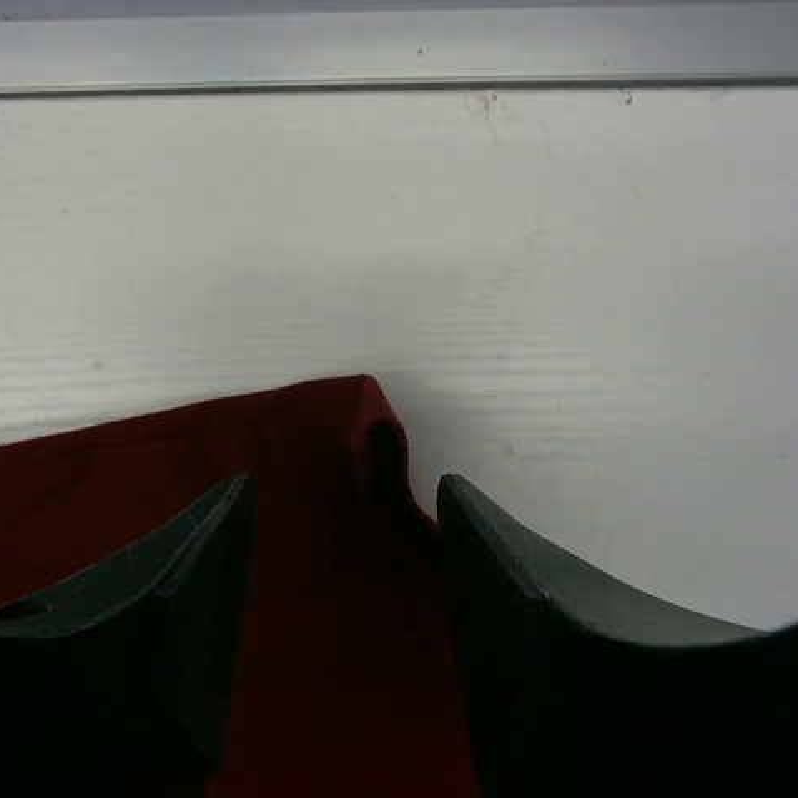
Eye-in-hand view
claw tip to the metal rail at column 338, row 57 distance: 0.12 meters
